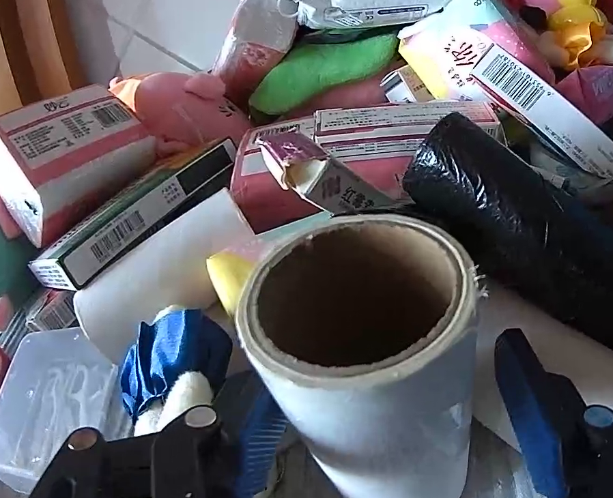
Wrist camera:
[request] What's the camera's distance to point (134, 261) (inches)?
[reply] About 7.5 in.
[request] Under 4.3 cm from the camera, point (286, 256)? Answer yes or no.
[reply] No.
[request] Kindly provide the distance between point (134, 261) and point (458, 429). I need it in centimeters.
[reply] About 16.4 cm.
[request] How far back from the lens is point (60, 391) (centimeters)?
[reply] About 19.4 cm.
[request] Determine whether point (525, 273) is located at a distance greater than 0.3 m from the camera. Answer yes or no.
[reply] No.
